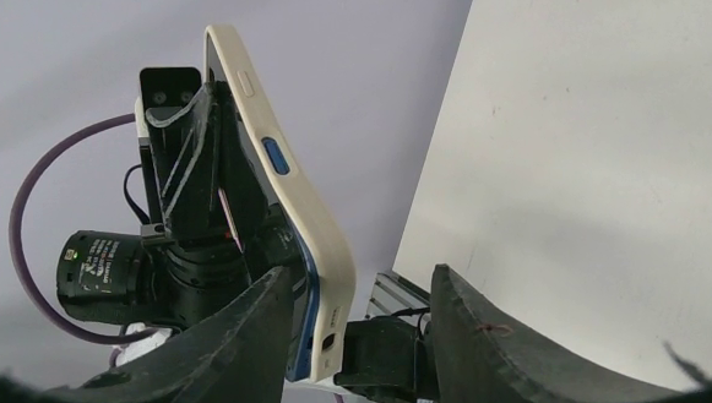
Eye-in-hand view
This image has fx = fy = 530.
Input: Is it the case that pixel 597,146 lies farther from the camera than pixel 12,310?
Output: no
Input: Length of the straight line joining pixel 597,146 and pixel 175,327?
Output: 40 cm
Input: If I'm looking through this camera, how far away is pixel 531,164?
Output: 57 cm
